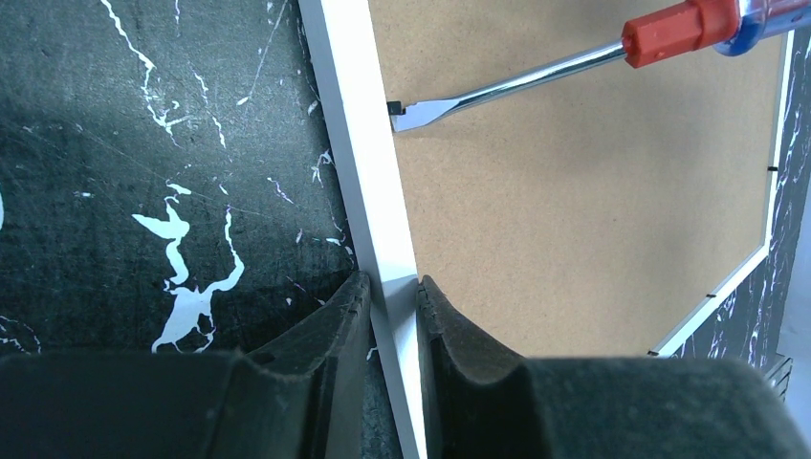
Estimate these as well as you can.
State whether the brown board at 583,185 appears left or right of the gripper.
right

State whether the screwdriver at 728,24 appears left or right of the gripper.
right

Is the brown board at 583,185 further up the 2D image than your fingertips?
yes

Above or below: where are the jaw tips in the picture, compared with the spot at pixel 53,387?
above

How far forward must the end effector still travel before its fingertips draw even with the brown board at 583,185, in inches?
2.8

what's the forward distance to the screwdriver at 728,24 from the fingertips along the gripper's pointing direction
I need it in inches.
1.3

